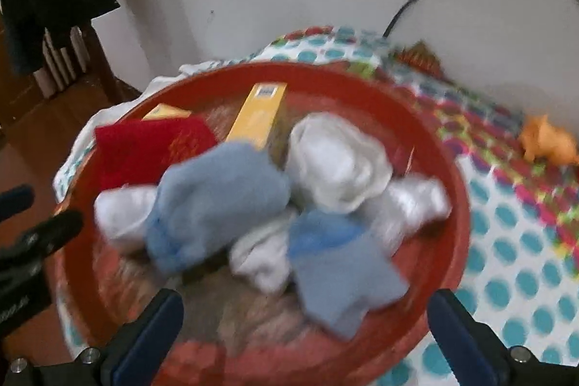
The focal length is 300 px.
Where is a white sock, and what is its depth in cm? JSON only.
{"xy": [341, 164], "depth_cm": 16.4}
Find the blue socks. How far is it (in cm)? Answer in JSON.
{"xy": [220, 202], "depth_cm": 16.7}
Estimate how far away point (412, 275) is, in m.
0.19
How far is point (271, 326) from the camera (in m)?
0.18
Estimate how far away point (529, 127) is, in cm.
25.7
